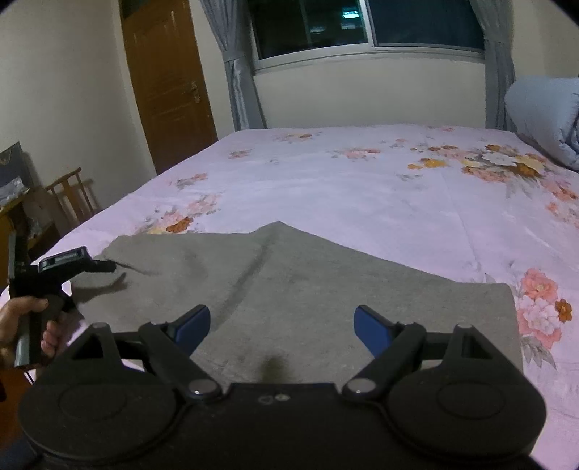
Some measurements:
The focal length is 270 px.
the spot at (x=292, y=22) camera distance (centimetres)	128
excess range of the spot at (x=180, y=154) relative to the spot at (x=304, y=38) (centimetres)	71
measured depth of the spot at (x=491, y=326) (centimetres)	14
